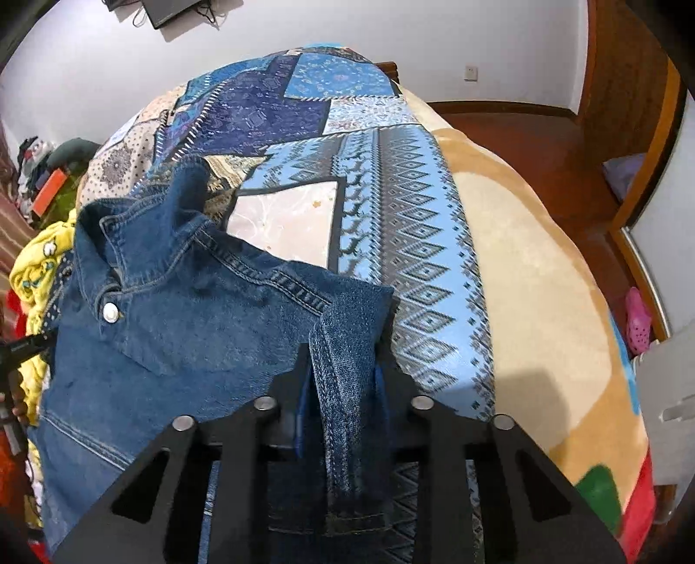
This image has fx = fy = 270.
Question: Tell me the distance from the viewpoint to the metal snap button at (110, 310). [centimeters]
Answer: Roughly 17.6 cm

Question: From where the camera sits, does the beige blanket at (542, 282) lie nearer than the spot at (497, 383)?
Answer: No

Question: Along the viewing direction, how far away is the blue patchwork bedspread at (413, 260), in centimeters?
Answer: Roughly 14.9 cm

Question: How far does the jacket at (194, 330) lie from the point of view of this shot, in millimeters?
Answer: Roughly 159 mm

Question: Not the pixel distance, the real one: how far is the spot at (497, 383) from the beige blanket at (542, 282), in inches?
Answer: Roughly 2.7 in

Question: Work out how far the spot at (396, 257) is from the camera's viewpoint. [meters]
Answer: Roughly 0.153 m

